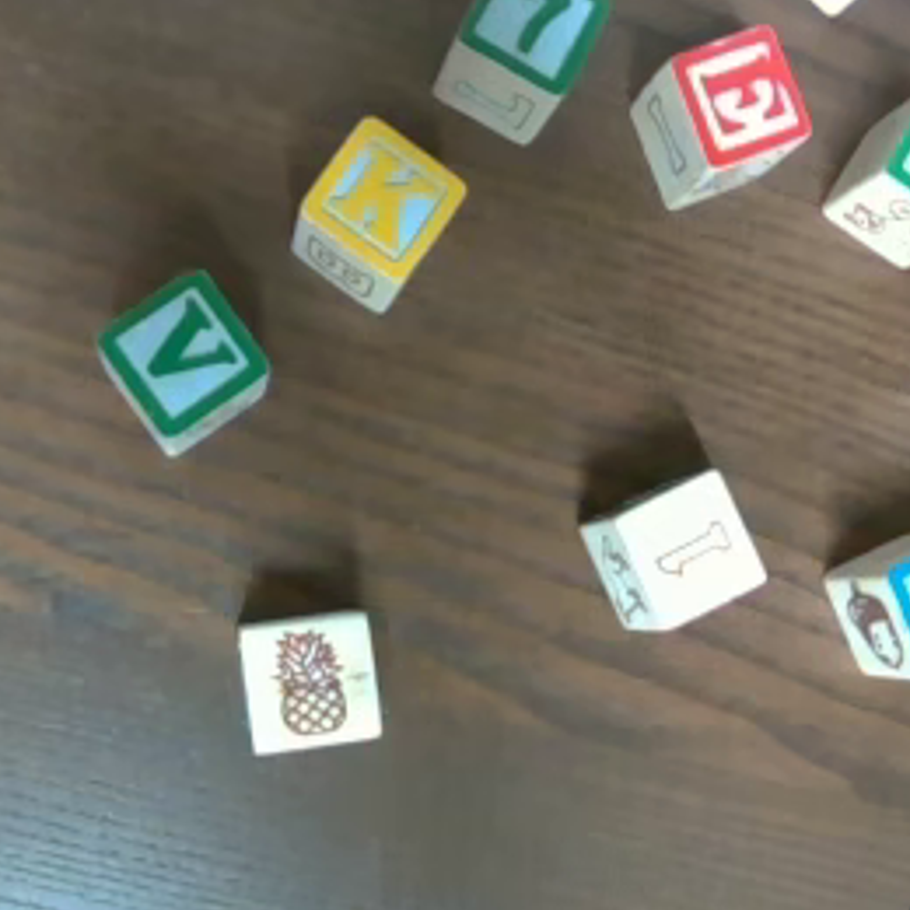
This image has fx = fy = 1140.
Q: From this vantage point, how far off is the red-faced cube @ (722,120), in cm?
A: The estimated depth of the red-faced cube @ (722,120) from the camera is 27.9 centimeters.
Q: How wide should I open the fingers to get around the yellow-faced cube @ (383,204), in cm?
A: Measured across, the yellow-faced cube @ (383,204) comes to 3.0 centimeters.
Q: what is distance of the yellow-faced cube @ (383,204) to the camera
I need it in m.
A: The camera sees the yellow-faced cube @ (383,204) at a depth of 0.268 meters.
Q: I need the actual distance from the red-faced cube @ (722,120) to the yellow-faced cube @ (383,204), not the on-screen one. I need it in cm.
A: The distance separating the red-faced cube @ (722,120) and the yellow-faced cube @ (383,204) is roughly 8.8 centimeters.
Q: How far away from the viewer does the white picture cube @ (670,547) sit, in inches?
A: The estimated depth of the white picture cube @ (670,547) from the camera is 10.8 inches.
